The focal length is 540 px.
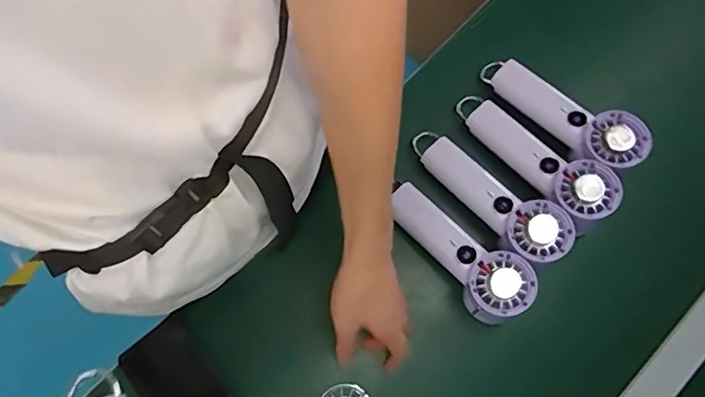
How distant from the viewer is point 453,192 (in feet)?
1.922

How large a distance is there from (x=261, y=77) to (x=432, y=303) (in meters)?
0.338

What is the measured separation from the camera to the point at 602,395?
0.581 metres

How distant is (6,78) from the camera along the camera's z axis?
20.3 centimetres

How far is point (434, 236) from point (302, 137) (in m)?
0.202

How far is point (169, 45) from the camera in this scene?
10.80 inches

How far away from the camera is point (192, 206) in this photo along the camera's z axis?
0.369 m

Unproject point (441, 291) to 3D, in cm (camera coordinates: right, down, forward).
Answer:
(9.9, 10.4, 59.9)

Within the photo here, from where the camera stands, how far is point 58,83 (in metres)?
0.223

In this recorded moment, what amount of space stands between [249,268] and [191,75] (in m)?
0.535

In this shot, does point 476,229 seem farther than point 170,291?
Yes

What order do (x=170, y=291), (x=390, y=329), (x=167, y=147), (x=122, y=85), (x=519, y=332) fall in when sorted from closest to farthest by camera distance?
(x=122, y=85), (x=167, y=147), (x=170, y=291), (x=390, y=329), (x=519, y=332)

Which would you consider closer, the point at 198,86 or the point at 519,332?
the point at 198,86

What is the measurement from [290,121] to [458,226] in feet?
0.759

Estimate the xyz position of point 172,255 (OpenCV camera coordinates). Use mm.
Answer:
(-129, 41, 380)

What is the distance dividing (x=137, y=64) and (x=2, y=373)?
349mm

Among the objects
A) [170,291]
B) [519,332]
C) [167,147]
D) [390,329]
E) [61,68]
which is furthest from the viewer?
[519,332]

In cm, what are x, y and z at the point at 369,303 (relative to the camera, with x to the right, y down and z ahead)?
(1.4, 8.8, 44.8)

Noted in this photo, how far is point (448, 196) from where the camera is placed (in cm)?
58.8

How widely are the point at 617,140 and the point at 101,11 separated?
1.635ft

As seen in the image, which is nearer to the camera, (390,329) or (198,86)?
(198,86)

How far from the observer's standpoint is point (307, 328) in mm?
777

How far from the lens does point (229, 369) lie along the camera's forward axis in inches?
29.43
